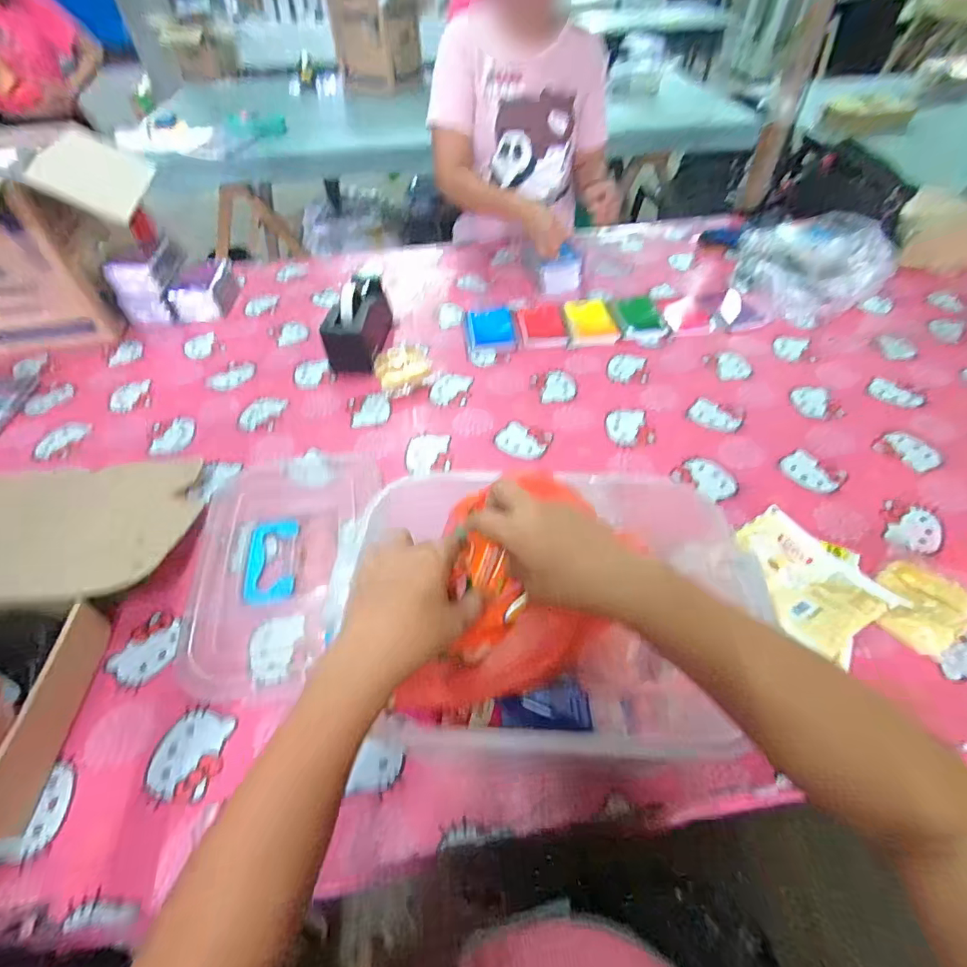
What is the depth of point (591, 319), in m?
0.96
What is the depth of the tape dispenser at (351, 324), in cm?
89.7
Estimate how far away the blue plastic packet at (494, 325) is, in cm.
94.9
